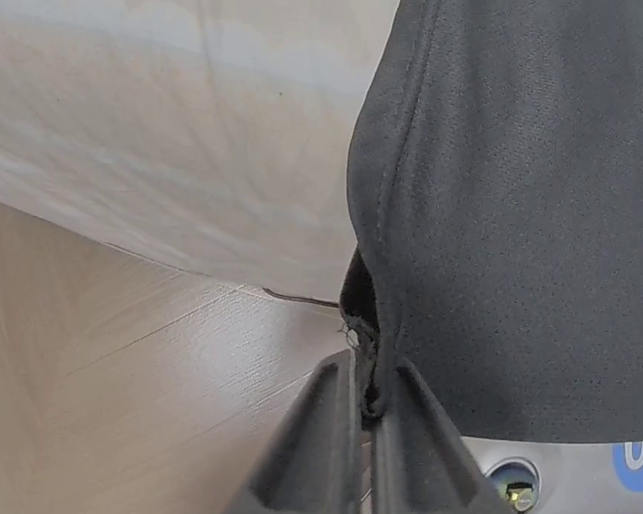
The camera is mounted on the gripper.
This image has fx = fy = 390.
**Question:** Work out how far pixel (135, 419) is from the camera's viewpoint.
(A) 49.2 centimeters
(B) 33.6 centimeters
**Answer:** (A) 49.2 centimeters

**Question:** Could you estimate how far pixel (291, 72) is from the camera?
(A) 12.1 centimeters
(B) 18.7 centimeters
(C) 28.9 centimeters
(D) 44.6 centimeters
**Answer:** (A) 12.1 centimeters

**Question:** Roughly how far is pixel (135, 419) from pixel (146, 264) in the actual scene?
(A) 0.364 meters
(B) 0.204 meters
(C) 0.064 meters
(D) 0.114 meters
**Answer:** (B) 0.204 meters

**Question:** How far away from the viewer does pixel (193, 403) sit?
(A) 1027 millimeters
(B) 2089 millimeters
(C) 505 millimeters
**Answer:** (C) 505 millimeters

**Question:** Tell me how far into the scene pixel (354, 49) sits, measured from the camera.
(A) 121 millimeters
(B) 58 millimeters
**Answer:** (A) 121 millimeters

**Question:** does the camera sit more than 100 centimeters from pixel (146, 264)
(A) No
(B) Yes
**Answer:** (A) No

